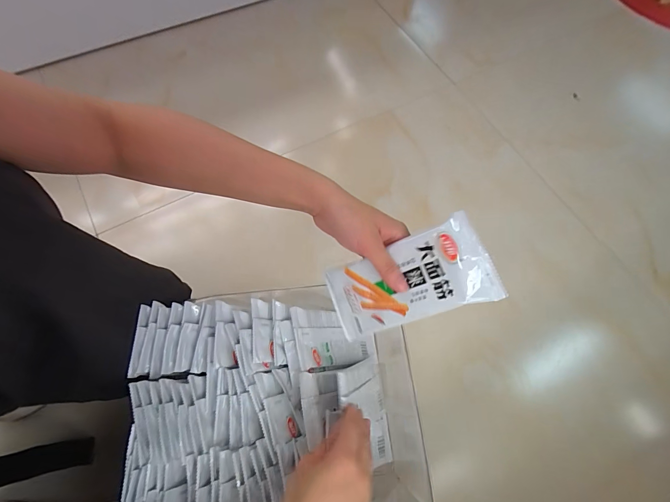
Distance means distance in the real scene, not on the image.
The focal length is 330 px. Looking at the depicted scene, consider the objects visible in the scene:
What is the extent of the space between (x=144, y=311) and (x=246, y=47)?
24.87 inches

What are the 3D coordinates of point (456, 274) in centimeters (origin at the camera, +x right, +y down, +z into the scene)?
(10.4, 2.0, 28.0)

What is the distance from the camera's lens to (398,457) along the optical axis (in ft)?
1.458

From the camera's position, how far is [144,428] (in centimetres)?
32.4

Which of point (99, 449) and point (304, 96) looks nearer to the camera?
point (99, 449)

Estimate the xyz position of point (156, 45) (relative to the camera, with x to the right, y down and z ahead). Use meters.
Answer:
(-0.411, -0.473, 0.753)

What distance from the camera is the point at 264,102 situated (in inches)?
29.36

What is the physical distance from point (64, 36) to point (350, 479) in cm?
112.2

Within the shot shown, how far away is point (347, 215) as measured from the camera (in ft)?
0.980

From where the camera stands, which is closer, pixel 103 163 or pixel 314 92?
pixel 103 163

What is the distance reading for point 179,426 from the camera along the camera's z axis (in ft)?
1.101

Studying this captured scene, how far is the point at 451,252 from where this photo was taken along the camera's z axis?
0.279 metres

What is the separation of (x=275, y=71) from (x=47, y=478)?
788 mm

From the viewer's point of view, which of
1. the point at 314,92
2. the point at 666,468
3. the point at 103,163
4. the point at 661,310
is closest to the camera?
the point at 103,163

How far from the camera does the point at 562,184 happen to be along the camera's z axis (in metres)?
0.633

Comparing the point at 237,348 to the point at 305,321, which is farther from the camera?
the point at 305,321

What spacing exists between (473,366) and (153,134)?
520 millimetres

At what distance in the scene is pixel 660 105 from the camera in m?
0.898

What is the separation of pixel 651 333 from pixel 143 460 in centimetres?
72.9

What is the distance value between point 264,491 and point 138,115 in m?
0.367

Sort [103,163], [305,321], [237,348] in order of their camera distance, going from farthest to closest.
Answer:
[305,321]
[237,348]
[103,163]

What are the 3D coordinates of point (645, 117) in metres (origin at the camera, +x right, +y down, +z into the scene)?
(0.877, -0.377, 0.925)

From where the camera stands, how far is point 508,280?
57.3 centimetres
